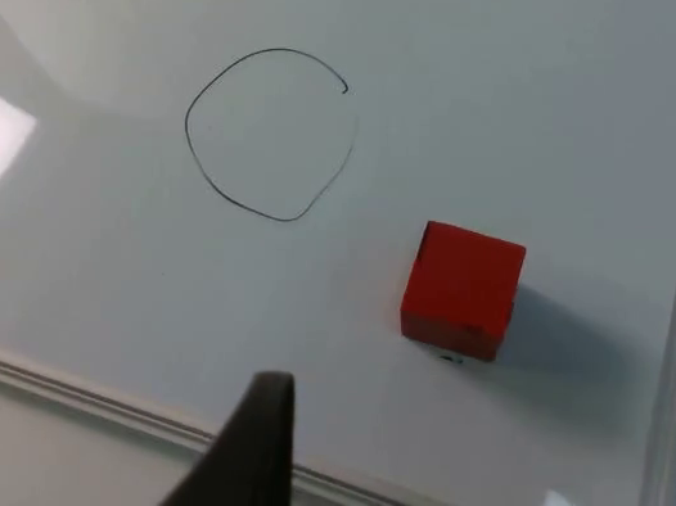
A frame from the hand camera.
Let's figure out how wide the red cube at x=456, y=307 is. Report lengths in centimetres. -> 4.8 cm
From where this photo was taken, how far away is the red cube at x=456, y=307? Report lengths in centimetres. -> 36.3 cm
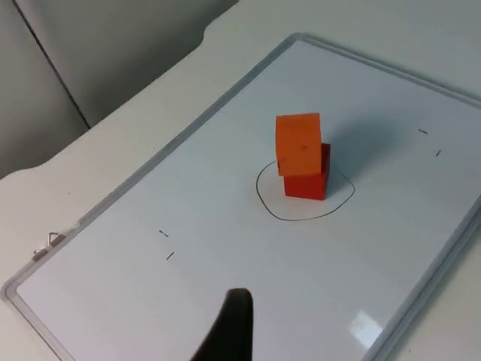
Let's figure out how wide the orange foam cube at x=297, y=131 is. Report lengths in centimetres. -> 4.8 cm
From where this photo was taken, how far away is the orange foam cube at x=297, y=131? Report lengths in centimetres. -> 50.4 cm
